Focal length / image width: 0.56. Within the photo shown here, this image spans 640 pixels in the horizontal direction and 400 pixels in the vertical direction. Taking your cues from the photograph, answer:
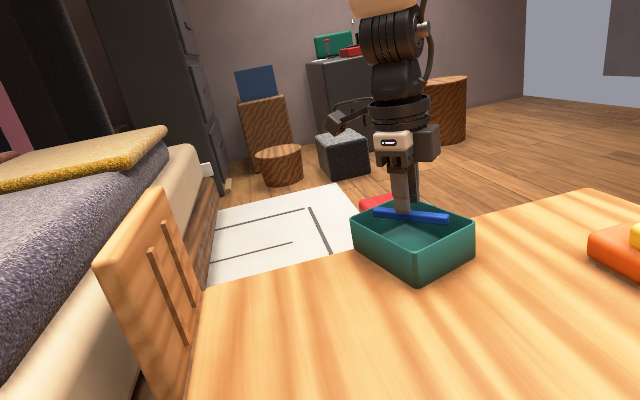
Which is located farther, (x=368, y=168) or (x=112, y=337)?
(x=368, y=168)

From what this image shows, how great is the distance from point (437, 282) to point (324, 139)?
6.927ft

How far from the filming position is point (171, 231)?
0.795 meters

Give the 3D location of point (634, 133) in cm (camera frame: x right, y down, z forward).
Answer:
(194.4, -41.1, 225.6)

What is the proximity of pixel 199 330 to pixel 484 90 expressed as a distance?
3899 millimetres

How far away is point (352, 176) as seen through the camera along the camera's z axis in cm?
238.4

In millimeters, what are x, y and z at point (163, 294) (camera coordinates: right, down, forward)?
(-280, 169, 653)

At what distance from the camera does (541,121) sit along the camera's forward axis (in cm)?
283.6

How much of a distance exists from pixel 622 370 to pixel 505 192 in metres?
1.700

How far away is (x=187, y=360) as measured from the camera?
2.289ft

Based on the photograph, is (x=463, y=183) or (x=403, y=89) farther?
(x=463, y=183)

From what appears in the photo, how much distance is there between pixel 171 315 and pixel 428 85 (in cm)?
237.0

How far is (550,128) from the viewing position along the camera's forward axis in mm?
2637

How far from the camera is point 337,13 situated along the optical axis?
10.286 feet

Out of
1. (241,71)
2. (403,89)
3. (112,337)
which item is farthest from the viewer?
(241,71)

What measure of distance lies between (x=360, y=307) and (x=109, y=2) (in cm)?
232.0

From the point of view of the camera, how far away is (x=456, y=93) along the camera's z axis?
253.8 centimetres

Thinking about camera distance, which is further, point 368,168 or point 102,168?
point 368,168

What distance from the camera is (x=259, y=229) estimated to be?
6.132 feet

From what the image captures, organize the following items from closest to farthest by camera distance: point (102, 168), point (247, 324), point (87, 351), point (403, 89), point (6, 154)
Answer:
point (403, 89)
point (247, 324)
point (87, 351)
point (102, 168)
point (6, 154)

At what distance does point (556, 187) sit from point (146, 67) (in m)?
2.308

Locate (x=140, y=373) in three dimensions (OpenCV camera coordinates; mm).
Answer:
(-404, 390, 821)

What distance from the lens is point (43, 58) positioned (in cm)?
191.9
